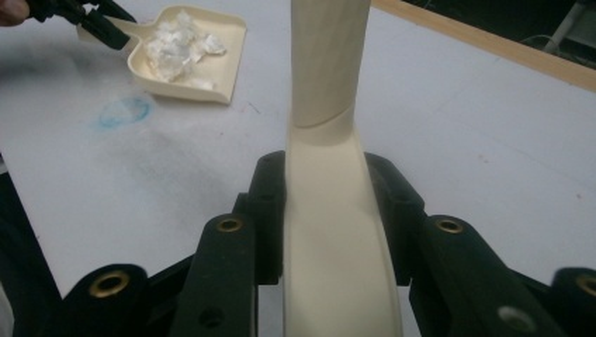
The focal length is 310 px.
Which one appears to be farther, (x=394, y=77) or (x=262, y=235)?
(x=394, y=77)

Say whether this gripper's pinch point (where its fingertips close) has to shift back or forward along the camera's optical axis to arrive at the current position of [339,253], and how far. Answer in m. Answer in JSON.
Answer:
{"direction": "back", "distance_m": 0.036}

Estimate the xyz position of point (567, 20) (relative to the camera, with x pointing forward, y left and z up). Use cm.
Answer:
(125.0, -110.8, 60.9)

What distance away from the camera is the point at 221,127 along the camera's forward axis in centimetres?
29.5

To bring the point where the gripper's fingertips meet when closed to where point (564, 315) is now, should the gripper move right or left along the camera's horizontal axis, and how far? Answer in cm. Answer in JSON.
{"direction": "right", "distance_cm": 4.2}

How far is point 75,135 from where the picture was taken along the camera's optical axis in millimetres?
288

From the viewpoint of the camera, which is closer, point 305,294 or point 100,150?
point 305,294

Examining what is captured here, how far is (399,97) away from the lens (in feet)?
1.071

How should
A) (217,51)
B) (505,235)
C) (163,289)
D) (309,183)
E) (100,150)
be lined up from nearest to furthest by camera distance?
(163,289), (309,183), (505,235), (100,150), (217,51)

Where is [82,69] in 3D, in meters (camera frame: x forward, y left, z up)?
(0.361, 0.256, 0.118)

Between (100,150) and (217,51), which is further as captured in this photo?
(217,51)

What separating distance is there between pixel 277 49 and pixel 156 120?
0.178 m

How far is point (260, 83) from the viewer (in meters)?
0.342

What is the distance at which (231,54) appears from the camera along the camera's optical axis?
381 millimetres

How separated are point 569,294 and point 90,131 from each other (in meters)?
0.347

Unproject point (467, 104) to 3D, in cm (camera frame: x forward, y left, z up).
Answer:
(31.9, -17.8, 6.7)

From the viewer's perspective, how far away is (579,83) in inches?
14.57

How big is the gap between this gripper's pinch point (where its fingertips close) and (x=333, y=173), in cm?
1.7

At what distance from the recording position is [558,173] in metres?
0.259

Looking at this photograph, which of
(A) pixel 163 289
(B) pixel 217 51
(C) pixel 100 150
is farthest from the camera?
(B) pixel 217 51

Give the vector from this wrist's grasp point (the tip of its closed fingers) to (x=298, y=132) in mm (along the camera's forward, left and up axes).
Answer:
(10, 8, 21)

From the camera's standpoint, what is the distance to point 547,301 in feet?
0.203

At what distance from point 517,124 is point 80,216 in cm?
39.7

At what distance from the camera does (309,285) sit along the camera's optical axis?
7.1 cm

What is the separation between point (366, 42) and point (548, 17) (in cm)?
144.3

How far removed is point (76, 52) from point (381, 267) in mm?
466

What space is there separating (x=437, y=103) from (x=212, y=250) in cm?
31.8
